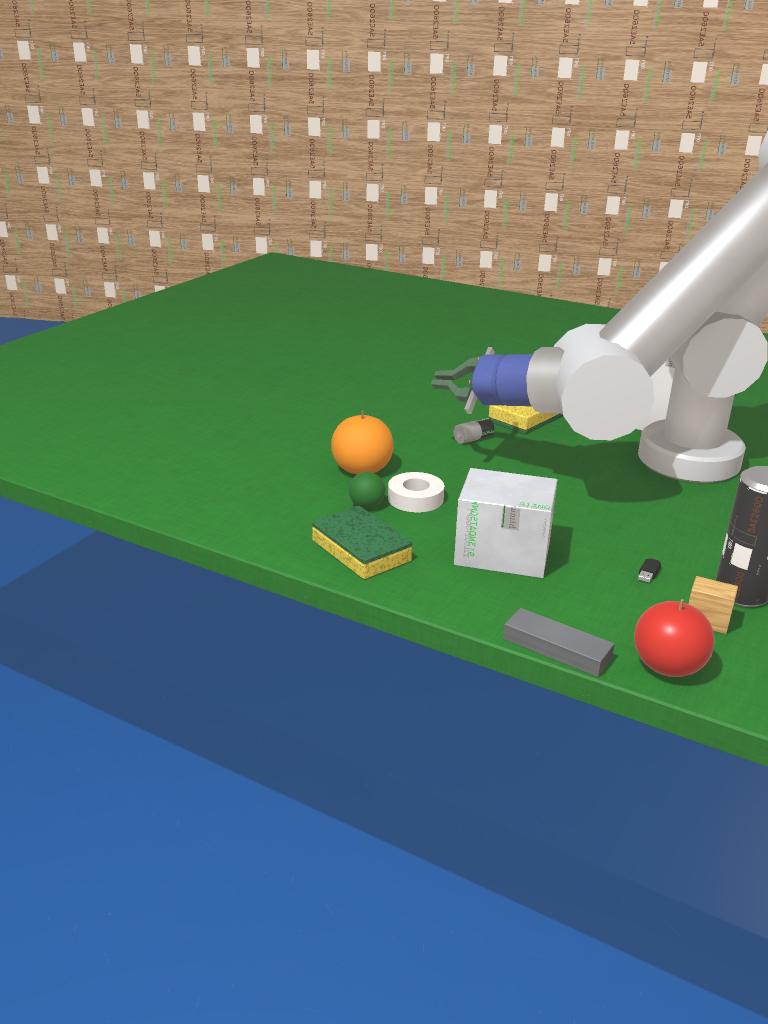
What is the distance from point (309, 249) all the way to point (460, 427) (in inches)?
99.29

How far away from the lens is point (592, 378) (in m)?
0.97

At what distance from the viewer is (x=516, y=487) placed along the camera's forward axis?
95.1 cm

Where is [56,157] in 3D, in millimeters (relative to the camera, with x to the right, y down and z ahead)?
(-1266, -1370, 3541)

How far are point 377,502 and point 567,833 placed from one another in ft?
2.61

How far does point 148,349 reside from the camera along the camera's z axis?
5.036ft

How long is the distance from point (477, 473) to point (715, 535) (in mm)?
287

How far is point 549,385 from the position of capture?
40.13 inches

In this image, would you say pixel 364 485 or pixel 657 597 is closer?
pixel 657 597

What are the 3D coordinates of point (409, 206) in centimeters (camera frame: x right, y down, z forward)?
(9.5, -113.3, 339.9)

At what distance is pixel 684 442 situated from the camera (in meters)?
1.15

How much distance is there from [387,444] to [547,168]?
2.49 metres

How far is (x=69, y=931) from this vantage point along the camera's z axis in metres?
1.36

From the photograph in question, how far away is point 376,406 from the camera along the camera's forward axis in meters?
1.34

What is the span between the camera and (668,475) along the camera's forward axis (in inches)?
45.33

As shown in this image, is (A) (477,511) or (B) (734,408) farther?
(B) (734,408)
